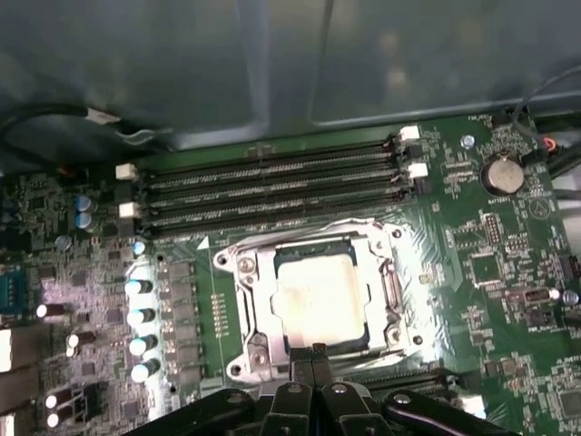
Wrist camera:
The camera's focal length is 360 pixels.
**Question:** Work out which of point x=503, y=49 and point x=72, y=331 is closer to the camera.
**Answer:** It looks like point x=503, y=49 is nearer.

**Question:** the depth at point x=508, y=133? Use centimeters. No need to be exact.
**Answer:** The depth is 21 cm.

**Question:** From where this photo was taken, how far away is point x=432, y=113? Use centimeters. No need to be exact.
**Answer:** Estimated at 20 cm.

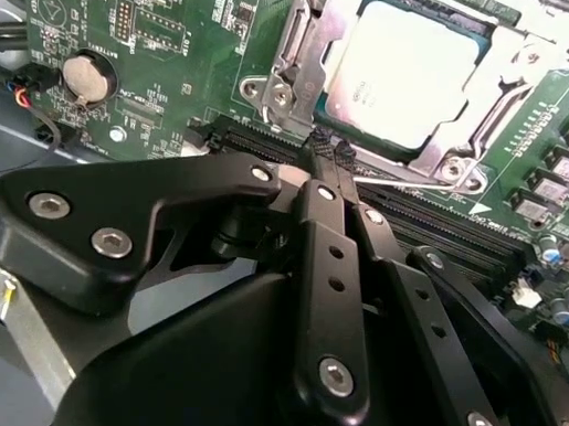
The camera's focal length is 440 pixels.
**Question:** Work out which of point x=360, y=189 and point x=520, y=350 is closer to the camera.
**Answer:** It looks like point x=520, y=350 is nearer.

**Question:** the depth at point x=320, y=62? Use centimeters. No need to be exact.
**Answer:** The depth is 15 cm.

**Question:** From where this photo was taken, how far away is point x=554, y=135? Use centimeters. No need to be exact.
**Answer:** Estimated at 15 cm.

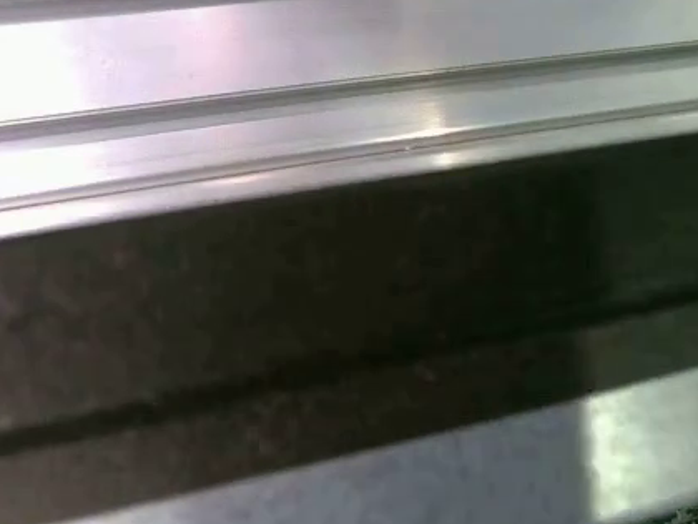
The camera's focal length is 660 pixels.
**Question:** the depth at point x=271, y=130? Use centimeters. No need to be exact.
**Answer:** The depth is 22 cm.

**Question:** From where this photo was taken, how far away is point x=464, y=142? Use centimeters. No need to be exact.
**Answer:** Estimated at 23 cm.

